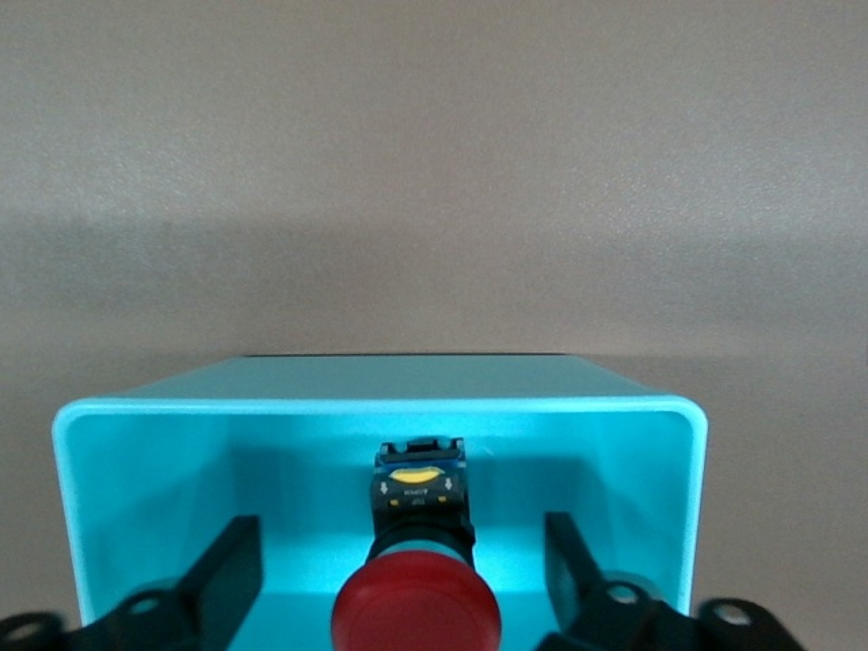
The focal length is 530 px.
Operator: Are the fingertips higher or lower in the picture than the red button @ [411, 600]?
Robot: Higher.
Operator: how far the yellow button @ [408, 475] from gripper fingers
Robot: About 21 millimeters.
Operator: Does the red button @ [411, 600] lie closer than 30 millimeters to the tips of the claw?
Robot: No.
